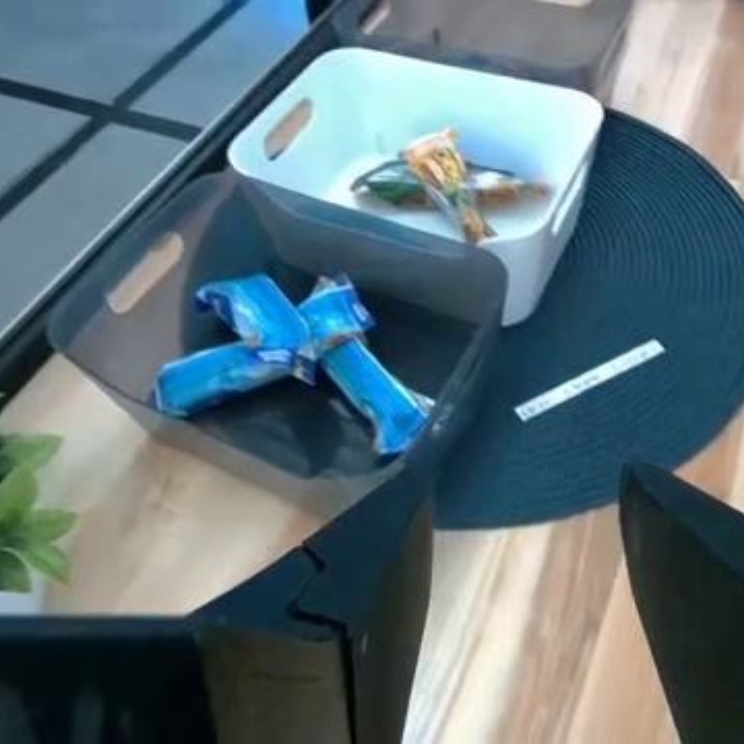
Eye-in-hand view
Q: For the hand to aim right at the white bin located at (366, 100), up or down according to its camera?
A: up
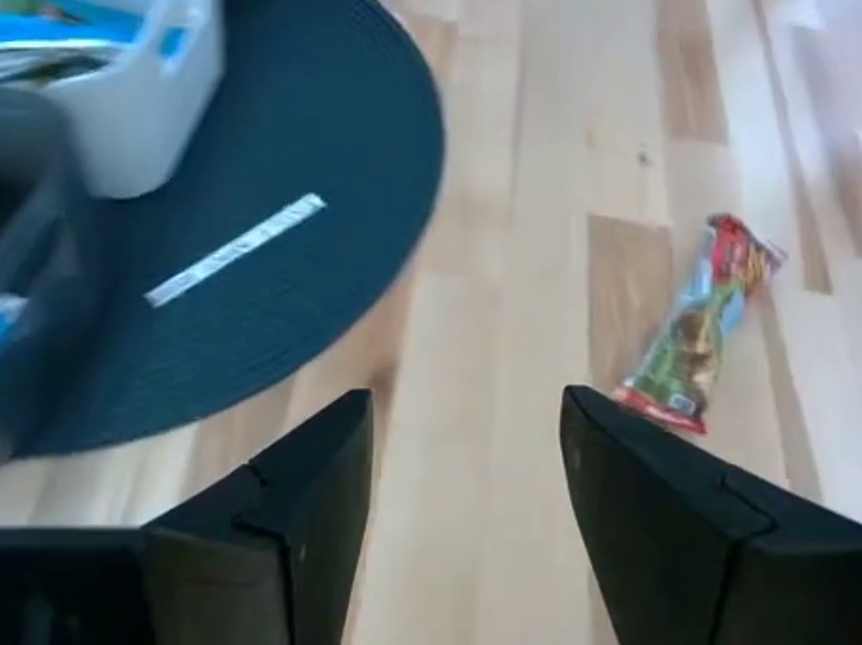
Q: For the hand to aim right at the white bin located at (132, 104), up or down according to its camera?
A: up
